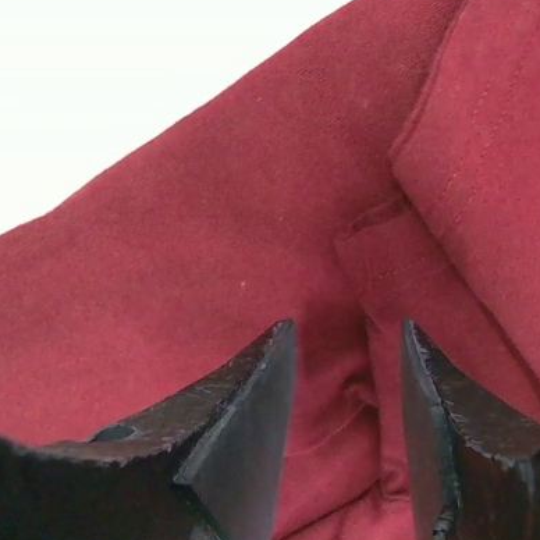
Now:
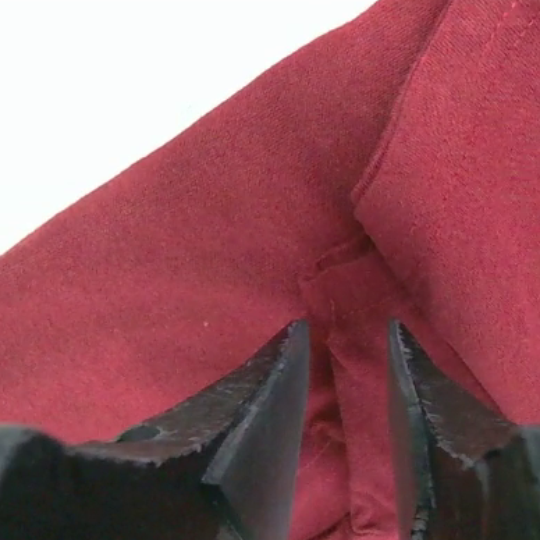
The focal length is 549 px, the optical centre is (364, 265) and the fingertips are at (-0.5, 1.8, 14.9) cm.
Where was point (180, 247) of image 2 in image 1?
[221, 204]
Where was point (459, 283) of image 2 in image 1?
[495, 241]
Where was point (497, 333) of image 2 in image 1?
[531, 292]
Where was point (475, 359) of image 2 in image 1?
[509, 318]
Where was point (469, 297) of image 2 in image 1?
[504, 255]
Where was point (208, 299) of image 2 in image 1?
[245, 259]
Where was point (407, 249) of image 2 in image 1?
[443, 205]
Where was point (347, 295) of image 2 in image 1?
[382, 256]
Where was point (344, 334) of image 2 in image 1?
[379, 296]
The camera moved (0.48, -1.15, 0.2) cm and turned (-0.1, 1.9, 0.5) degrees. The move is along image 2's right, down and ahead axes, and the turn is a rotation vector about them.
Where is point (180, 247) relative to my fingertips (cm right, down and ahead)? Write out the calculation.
In image 1: (221, 204)
Lens distortion: small
With the camera's turn undone = (221, 204) rotated by (0.1, -1.9, -0.5) degrees = (201, 204)
Disparity in y = 204 - 247 = -43 px
Pixels from centre = 204 - 265 = -61 px
Depth = (focal length · move down - pixels from centre · move ahead) / disparity = (549 · (-1.15) - (-61) · 0.2) / (-43) = (-631.35 - (-12.2)) / (-43) = -619.15 / (-43) = 14.4 cm
Right of the camera = (x - centre x) · depth / focal length = (180 - 364) · 14.4 / 549 = -4.8 cm
Down from the camera = (y - centre y) · depth / focal length = (247 - 265) · 14.4 / 549 = -0.5 cm
Offset = (right, down, depth) - fingertips = (-4.8, -0.5, 14.4) - (-0.5, 1.8, 14.9) = (-4.3, -2.3, -0.5) cm
If I closed now, would that point be between the fingertips? no
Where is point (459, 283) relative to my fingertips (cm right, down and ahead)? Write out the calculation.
In image 1: (495, 241)
Lens distortion: small
With the camera's turn undone = (495, 241) rotated by (0.1, -1.9, -0.5) degrees = (476, 239)
Disparity in y = 239 - 283 = -44 px
Pixels from centre = 239 - 265 = -26 px
Depth = (focal length · move down - pixels from centre · move ahead) / disparity = (549 · (-1.15) - (-26) · 0.2) / (-44) = (-631.35 - (-5.2)) / (-44) = -626.15 / (-44) = 14.2 cm
Right of the camera = (x - centre x) · depth / focal length = (459 - 364) · 14.2 / 549 = 2.5 cm
Down from the camera = (y - centre y) · depth / focal length = (283 - 265) · 14.2 / 549 = 0.5 cm
Offset = (right, down, depth) - fingertips = (2.5, 0.5, 14.2) - (-0.5, 1.8, 14.9) = (3.0, -1.3, -0.7) cm
If I closed now, would that point be between the fingertips? maybe
